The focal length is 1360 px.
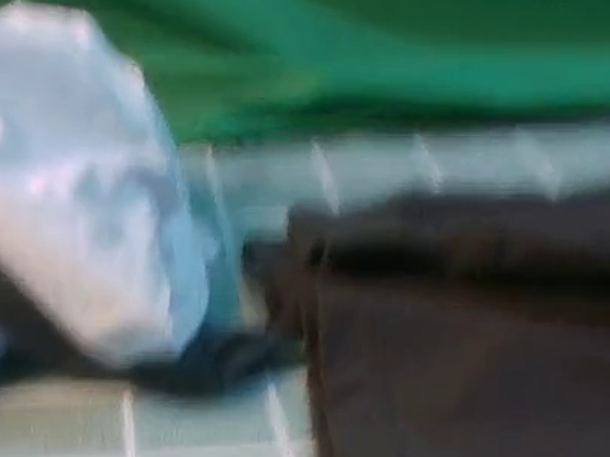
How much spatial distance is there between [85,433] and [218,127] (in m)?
0.233

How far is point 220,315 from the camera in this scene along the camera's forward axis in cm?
49.0

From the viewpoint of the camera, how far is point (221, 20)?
0.640 meters

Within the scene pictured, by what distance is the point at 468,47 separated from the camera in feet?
2.188

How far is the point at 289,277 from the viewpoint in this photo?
1.633ft

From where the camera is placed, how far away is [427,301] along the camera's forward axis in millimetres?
481

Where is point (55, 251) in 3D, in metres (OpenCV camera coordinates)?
(-0.074, 0.007, 0.403)

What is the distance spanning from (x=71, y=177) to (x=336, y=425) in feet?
0.373

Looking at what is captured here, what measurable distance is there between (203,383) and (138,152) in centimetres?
8.2

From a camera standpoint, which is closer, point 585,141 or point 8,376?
point 8,376

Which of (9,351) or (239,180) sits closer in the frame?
(9,351)

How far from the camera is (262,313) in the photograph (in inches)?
19.35

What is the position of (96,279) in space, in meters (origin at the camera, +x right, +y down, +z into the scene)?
(-0.062, 0.015, 0.405)

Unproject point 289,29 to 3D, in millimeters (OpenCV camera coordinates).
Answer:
(-7, -93, 648)

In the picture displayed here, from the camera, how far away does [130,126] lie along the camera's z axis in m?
0.466

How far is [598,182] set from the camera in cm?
60.5

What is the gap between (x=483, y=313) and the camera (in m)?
0.477

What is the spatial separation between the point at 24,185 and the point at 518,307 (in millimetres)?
179

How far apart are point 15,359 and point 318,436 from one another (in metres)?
0.106

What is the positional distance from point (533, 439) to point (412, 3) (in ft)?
0.955

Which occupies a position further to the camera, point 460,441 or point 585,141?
point 585,141
